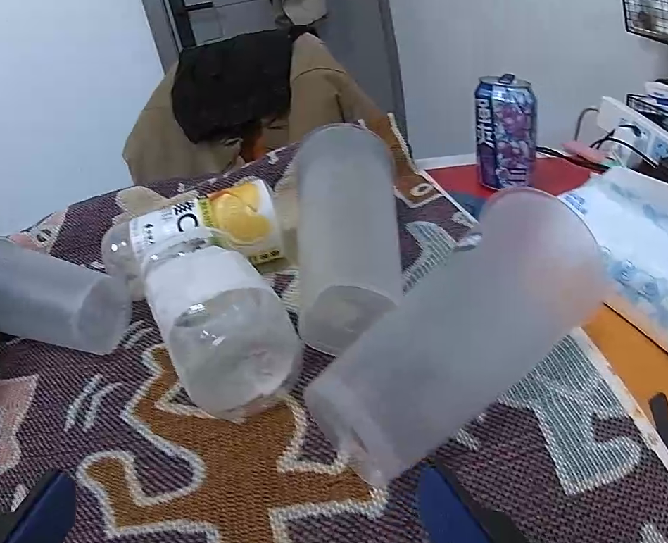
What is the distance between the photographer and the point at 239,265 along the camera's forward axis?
0.737 feet

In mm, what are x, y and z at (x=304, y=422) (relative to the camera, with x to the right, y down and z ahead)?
(-14, 76, 209)

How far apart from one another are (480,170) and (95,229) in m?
0.409

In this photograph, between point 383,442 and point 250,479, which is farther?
point 250,479

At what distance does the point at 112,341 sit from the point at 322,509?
18.7 cm

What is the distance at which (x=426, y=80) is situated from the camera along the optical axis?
1.493 metres

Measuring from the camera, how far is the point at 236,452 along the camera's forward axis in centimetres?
19.5

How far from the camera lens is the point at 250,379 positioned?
0.205m

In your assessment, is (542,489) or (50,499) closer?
(50,499)

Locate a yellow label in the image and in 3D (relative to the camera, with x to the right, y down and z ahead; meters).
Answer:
[238,215], at (-0.065, -0.040, 0.295)

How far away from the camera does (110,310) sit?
10.14 inches

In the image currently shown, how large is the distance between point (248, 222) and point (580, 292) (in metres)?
0.214

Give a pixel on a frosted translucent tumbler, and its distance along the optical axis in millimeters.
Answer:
(450, 339), 178 millimeters

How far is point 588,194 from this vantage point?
28.0cm

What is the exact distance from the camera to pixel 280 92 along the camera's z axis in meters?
0.811

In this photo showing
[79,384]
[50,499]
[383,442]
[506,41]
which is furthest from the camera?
[506,41]

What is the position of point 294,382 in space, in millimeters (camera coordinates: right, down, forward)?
(-20, 59, 224)

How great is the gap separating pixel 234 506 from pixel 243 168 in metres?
0.337

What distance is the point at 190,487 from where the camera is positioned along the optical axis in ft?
0.584
